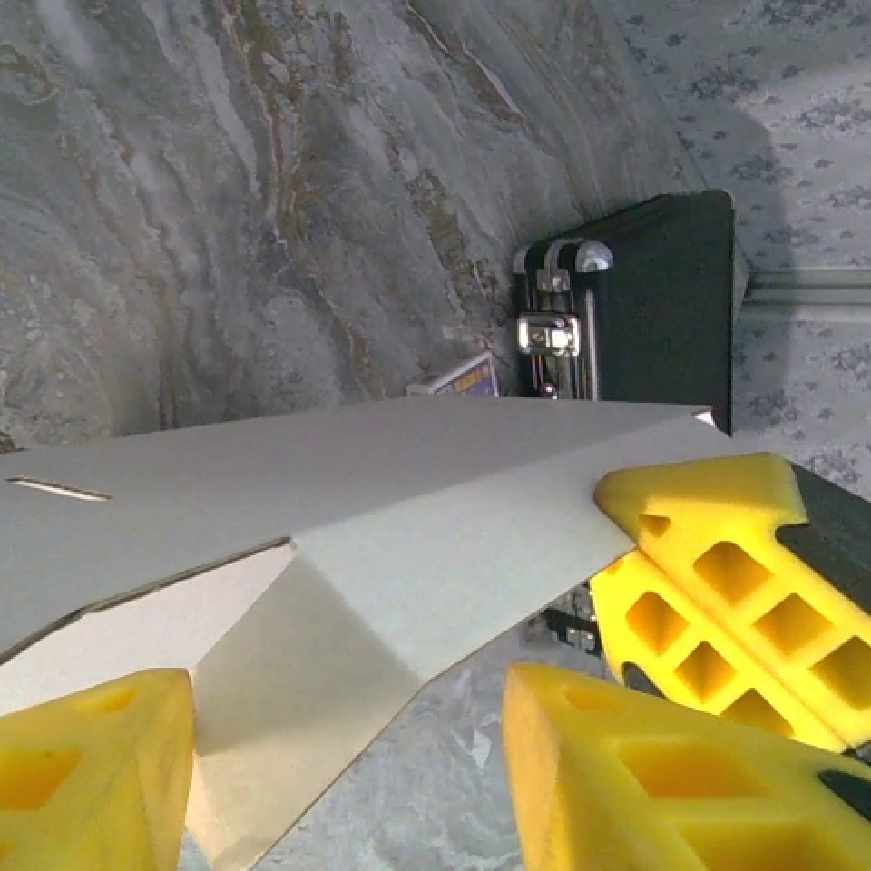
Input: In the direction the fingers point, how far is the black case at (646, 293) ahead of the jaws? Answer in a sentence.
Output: To be level with the black case at (646, 293), the gripper must still advance 37.3 cm.
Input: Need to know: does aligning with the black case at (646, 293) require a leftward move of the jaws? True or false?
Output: False.
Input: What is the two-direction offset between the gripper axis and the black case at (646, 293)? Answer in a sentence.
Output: In the gripper's own frame, pointing the fingers straight at the black case at (646, 293) calls for a shift of 19.0 cm to the right and 3.9 cm down.
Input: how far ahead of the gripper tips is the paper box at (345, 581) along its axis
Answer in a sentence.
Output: Measured along the approach axis, the fingertips are short of the paper box at (345, 581) by 1.5 cm.
